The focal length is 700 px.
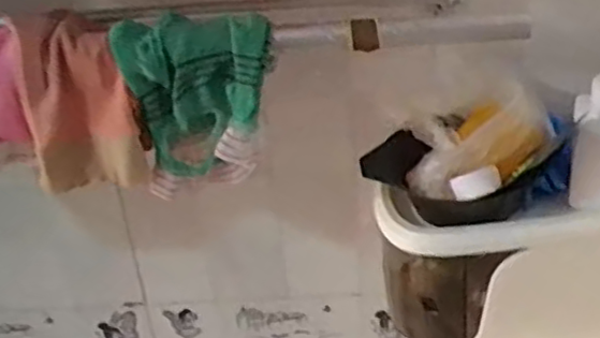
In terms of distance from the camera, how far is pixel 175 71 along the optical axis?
44.2 cm

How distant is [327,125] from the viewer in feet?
1.931

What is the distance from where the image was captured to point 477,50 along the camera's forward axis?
53.3cm

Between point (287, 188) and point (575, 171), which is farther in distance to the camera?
point (287, 188)

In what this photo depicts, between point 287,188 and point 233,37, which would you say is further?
point 287,188

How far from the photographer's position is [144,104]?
1.482 ft

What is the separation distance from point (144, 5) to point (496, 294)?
33.7cm

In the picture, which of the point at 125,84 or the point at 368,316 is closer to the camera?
the point at 125,84

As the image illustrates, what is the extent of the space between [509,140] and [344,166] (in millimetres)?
166

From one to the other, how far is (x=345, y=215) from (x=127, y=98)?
276mm

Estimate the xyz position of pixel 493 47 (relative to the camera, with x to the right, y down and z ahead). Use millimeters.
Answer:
(150, -94, 538)

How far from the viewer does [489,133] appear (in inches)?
19.76

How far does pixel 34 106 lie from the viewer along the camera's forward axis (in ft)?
1.476

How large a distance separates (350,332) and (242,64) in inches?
15.16

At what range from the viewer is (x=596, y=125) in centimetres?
48.2

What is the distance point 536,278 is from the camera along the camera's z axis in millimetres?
508

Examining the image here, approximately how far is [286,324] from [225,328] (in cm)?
6.3

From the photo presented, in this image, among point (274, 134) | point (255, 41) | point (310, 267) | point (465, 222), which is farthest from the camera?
point (310, 267)

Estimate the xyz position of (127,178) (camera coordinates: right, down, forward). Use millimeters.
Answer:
(-114, 6, 465)

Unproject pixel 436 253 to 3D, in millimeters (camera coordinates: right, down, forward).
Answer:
(100, 62, 507)

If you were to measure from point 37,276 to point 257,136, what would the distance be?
13.34 inches

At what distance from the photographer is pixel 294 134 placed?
58.2 cm

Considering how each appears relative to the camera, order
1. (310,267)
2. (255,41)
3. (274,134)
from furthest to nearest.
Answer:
(310,267) > (274,134) > (255,41)
